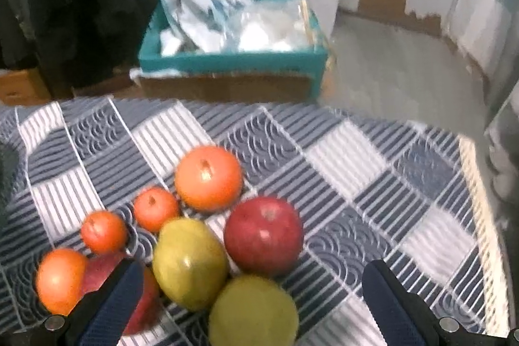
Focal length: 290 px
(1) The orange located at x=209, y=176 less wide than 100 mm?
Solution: Yep.
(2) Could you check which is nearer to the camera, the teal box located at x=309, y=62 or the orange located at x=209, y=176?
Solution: orange
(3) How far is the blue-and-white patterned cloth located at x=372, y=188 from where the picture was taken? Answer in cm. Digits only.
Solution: 31.2
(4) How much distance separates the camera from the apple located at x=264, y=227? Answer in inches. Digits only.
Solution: 9.0
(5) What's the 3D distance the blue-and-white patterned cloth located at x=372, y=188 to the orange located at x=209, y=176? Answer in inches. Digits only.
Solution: 7.2
